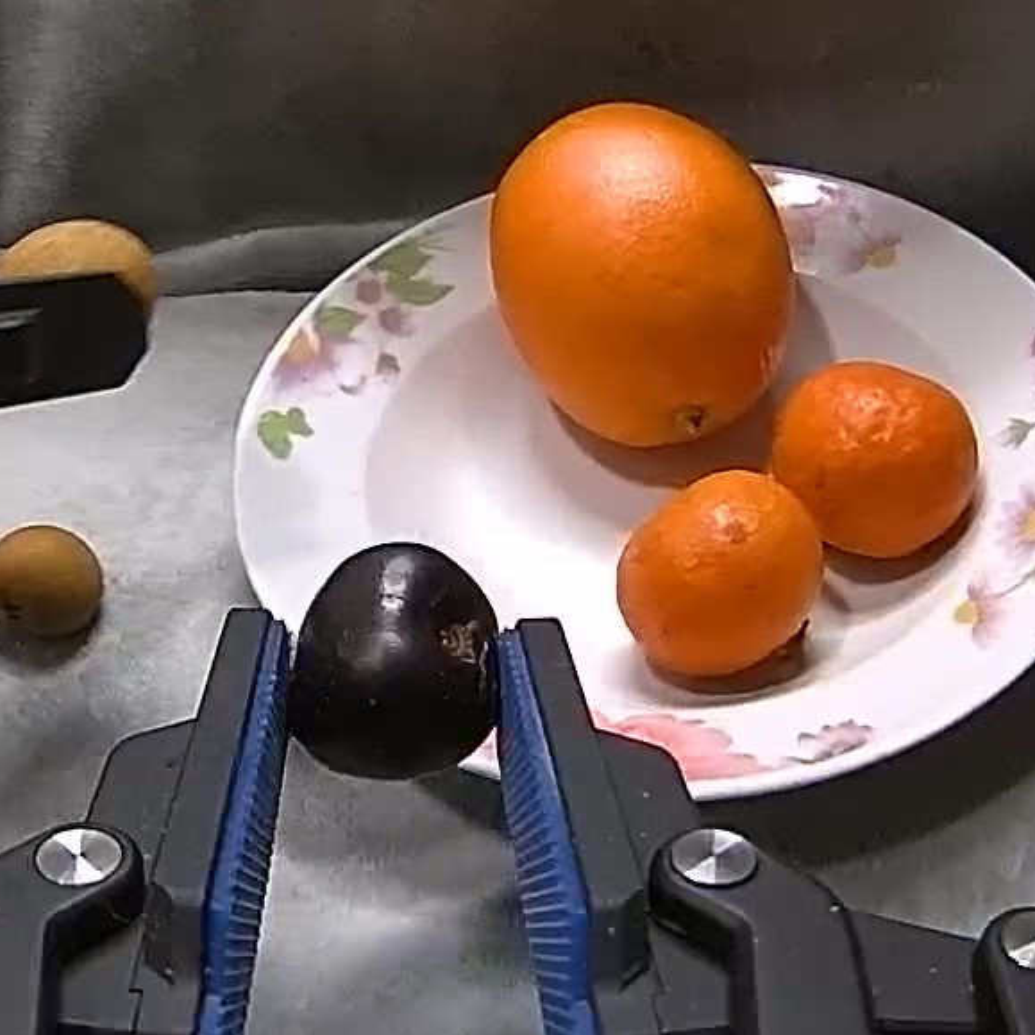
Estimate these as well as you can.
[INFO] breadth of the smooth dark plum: 2.2 cm
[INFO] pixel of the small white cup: can't see any small white cup
